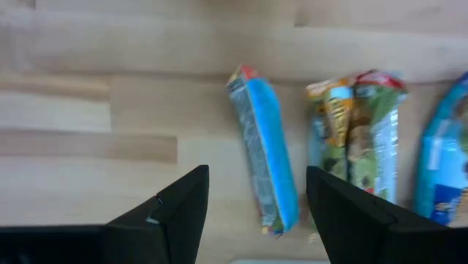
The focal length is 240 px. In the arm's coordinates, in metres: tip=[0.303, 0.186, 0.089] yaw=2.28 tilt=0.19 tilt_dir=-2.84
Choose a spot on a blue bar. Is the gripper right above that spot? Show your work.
Blue bar: at (264, 158)
Going straight down, the gripper lands at: (242, 143)
Gap right in the image ≈ 0.013 m
Gap up in the image ≈ -0.007 m
Image right, in the arm's axes = (cos(yaw), sin(yaw)) = (cos(2.28), sin(2.28)) = (-0.651, 0.759)
Image up, in the arm's axes = (-sin(yaw), cos(yaw)) = (-0.759, -0.651)
Move = gap right · image right + gap up · image up = 0.013 · (-0.651, 0.759) + (-0.007) · (-0.759, -0.651) = (-0.003, 0.014) m
Goal = tip + move = (0.303, 0.186) + (-0.003, 0.014) = (0.300, 0.200) m
Length of the move = √((-0.003)² + 0.014²) = 0.014 m
Lined up (within 0.02 m)? 0.014 < 0.02, so yes
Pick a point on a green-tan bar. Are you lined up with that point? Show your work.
Green-tan bar: at (359, 139)
Going straight down, the gripper lands at: (242, 143)
Gap right in the image ≈ 0.085 m
Gap up in the image ≈ 0.004 m
Image right, in the arm's axes = (cos(yaw), sin(yaw)) = (cos(2.28), sin(2.28)) = (-0.651, 0.759)
Image up, in the arm's axes = (-sin(yaw), cos(yaw)) = (-0.759, -0.651)
Move = gap right · image right + gap up · image up = 0.085 · (-0.651, 0.759) + 0.004 · (-0.759, -0.651) = (-0.058, 0.062) m
Goal = tip + move = (0.303, 0.186) + (-0.058, 0.062) = (0.245, 0.248) m
Length of the move = √((-0.058)² + 0.062²) = 0.085 m
Lined up (within 0.02 m)? 0.085 ≥ 0.02, so no
